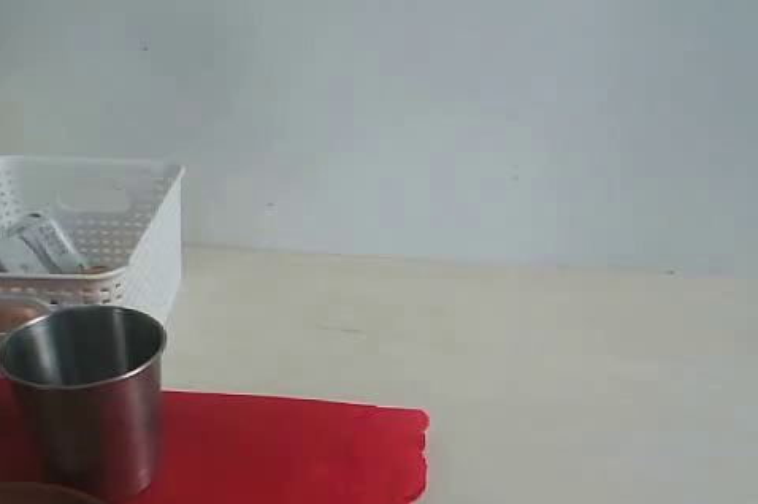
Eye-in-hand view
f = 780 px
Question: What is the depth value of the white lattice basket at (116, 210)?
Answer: 24.7 in

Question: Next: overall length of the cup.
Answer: 3.7 in

